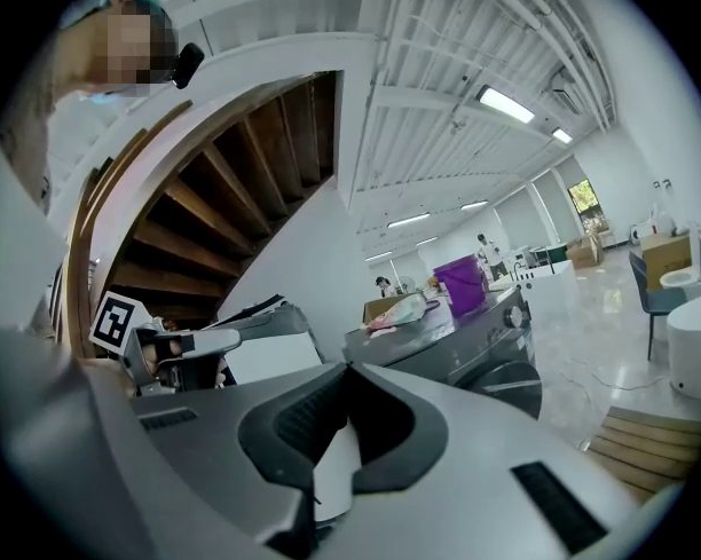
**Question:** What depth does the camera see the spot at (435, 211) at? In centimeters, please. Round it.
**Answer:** around 385 cm

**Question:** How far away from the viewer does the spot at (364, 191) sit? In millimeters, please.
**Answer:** around 2598 mm

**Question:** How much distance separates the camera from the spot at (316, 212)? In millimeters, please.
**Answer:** around 1870 mm

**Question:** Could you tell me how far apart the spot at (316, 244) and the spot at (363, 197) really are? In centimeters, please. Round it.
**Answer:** around 149 cm

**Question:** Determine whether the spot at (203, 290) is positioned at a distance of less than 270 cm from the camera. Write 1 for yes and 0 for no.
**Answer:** 1

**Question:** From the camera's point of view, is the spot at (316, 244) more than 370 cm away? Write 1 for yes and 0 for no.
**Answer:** 0

